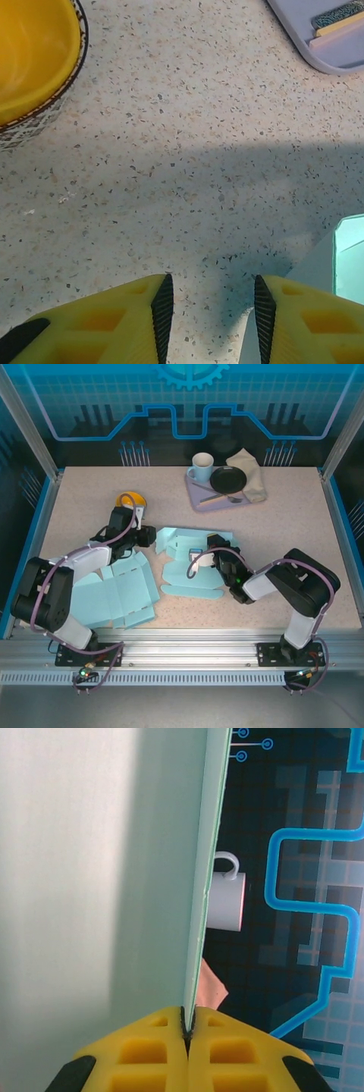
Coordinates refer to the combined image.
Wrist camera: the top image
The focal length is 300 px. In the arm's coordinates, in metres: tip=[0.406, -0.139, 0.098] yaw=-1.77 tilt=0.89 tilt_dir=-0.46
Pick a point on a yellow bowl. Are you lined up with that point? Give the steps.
Yellow bowl: pixel (13, 53)
Spot straight below the gripper: (169, 293)
Gap right in the image ≈ -0.097 m
Gap up in the image ≈ 0.116 m
Image right, in the arm's axes = (cos(yaw), sin(yaw)) = (cos(-1.77), sin(-1.77)) = (-0.198, -0.980)
Image up, in the arm's axes = (-sin(yaw), cos(yaw)) = (0.980, -0.198)
Move = gap right × image right + gap up × image up = -0.097 × (-0.198, -0.980) + 0.116 × (0.980, -0.198) = (0.133, 0.072) m
New position = tip + move = (0.406, -0.139) + (0.133, 0.072) = (0.539, -0.067) m
Length of the move = √(0.133² + 0.072²) = 0.151 m
Lined up (within 0.02 m)? 0.151 ≥ 0.02, so no
